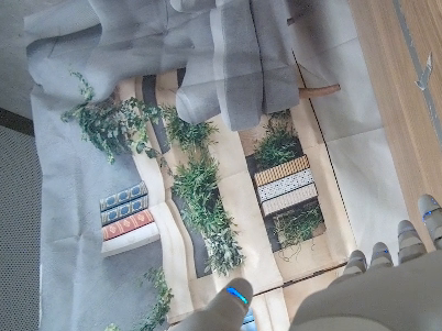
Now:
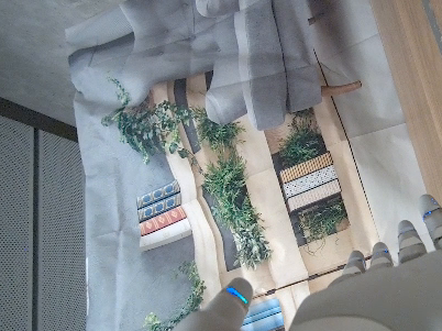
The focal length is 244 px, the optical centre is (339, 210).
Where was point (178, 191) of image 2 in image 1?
[145, 193]
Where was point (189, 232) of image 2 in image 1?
[157, 237]
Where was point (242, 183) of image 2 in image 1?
[214, 185]
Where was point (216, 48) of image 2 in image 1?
[189, 45]
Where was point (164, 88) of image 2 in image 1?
[131, 84]
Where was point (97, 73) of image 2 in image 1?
[58, 65]
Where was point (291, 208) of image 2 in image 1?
[266, 212]
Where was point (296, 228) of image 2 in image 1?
[270, 233]
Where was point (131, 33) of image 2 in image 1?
[98, 25]
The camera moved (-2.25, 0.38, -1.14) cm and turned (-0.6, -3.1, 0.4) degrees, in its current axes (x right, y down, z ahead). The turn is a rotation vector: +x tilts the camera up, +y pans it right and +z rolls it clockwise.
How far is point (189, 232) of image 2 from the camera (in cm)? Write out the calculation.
Match in image 1: (157, 237)
Lens distortion: small
Corrected for the turn = (157, 237) rotated by (0.6, 3.1, -0.4) degrees = (177, 235)
Parallax in x = 177 - 189 = -12 px
Pixels from centre = 177 - 339 = -162 px
Depth = (focal length * move right - pixels from centre * move ahead) / parallax = (244 * (-2.25) - (-162) * (-1.14)) / (-12) = (-549 - 184.68) / (-12) = -733.68 / (-12) = 61.1 cm
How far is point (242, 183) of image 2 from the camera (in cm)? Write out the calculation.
Match in image 1: (214, 185)
Lens distortion: small
Corrected for the turn = (214, 185) rotated by (0.6, 3.1, -0.4) degrees = (230, 184)
Parallax in x = 230 - 242 = -12 px
Pixels from centre = 230 - 339 = -109 px
Depth = (focal length * move right - pixels from centre * move ahead) / parallax = (244 * (-2.25) - (-109) * (-1.14)) / (-12) = (-549 - 124.26) / (-12) = -673.26 / (-12) = 56.1 cm
